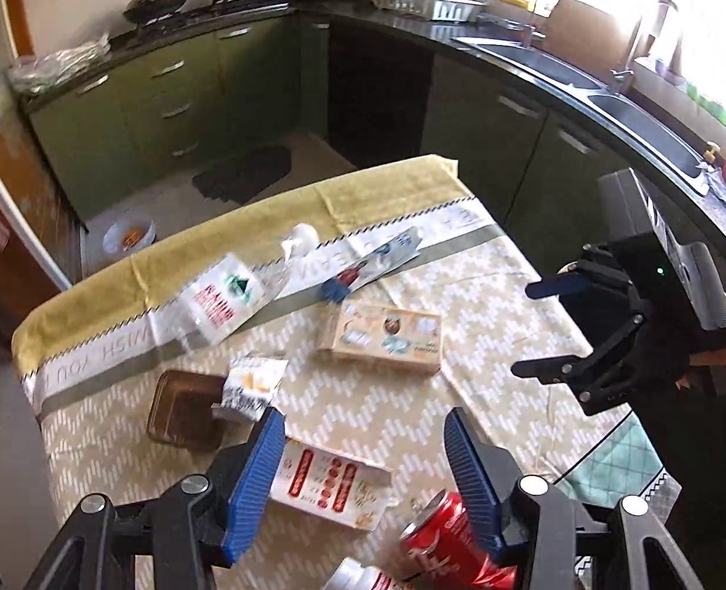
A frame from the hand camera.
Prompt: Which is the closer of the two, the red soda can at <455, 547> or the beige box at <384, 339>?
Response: red soda can

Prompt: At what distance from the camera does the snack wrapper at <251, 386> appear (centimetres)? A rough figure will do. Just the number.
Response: 27

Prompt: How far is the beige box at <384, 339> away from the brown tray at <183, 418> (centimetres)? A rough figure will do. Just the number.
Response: 20

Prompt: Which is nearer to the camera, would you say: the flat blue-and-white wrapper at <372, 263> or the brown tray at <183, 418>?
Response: brown tray

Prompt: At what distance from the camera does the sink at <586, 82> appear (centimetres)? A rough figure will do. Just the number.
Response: 85

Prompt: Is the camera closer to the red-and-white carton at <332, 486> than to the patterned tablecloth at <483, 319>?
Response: yep

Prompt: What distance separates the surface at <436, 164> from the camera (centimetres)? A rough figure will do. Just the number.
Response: 49

